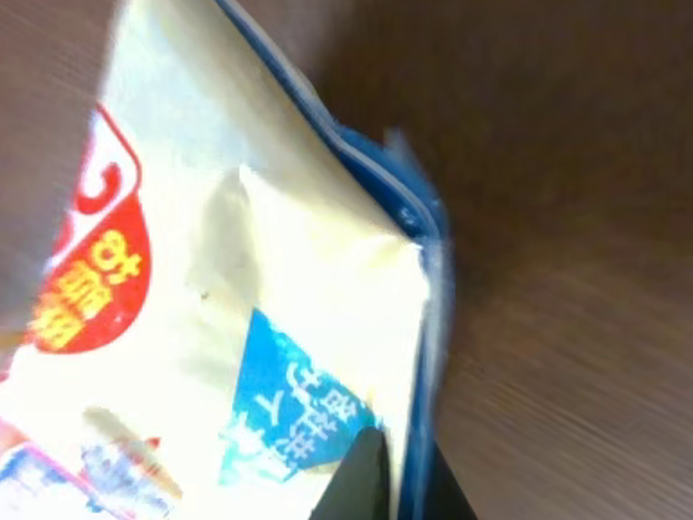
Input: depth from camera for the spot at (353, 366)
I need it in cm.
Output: 13.6 centimetres.
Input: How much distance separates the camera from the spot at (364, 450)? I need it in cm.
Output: 8.4 centimetres.
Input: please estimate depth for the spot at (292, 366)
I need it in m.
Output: 0.147 metres.
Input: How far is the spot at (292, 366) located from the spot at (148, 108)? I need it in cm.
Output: 7.4 centimetres.
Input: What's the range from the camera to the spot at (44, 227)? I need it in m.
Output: 0.194 metres.
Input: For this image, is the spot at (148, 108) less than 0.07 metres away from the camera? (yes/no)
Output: No.
